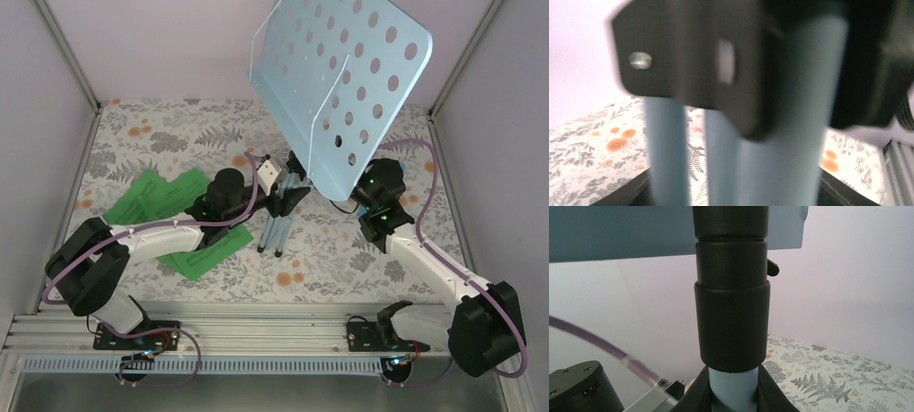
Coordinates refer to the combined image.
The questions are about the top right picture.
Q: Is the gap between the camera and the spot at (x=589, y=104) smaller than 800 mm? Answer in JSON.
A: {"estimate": true}
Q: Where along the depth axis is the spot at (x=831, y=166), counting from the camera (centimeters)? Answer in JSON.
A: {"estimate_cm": 42.6}
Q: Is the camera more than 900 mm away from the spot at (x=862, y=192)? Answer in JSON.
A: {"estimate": false}
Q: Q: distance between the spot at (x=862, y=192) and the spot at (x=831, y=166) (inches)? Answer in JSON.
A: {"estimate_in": 2.9}
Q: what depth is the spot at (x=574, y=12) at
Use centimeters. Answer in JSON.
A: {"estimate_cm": 39.6}
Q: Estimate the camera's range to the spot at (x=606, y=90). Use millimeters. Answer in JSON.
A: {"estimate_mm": 515}
